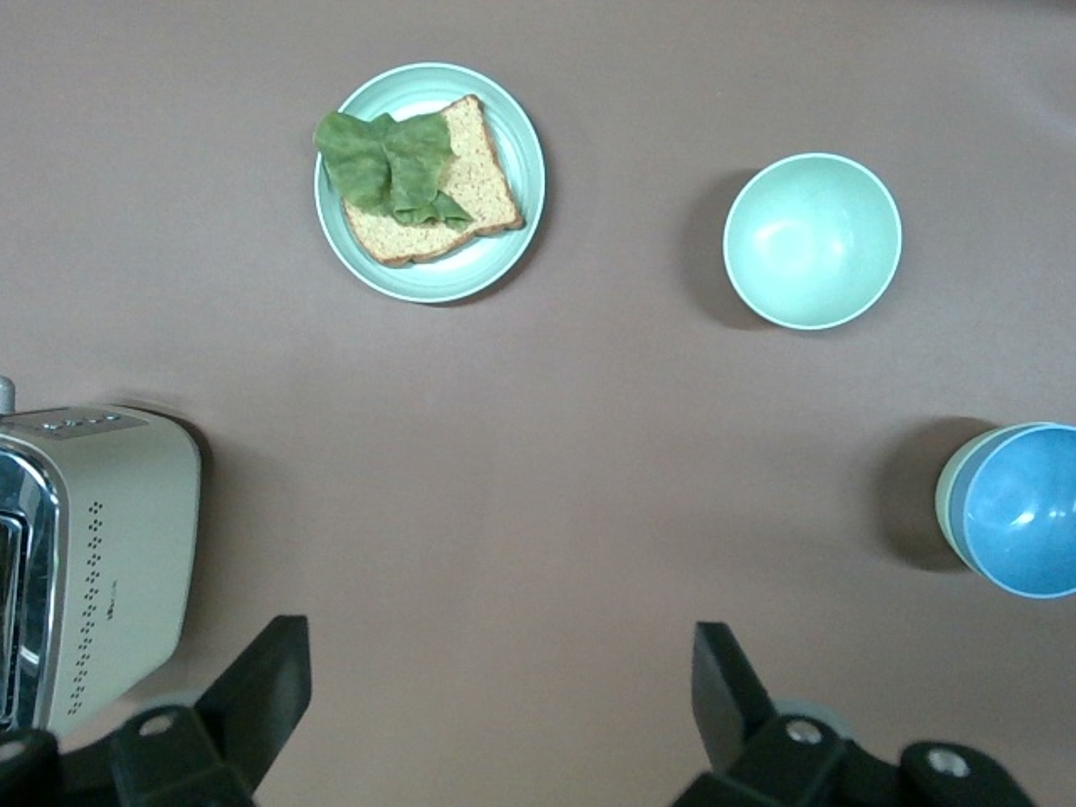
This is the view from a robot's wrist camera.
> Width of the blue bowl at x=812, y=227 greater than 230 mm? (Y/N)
N
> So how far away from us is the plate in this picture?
about 558 mm
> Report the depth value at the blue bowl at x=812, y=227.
about 544 mm
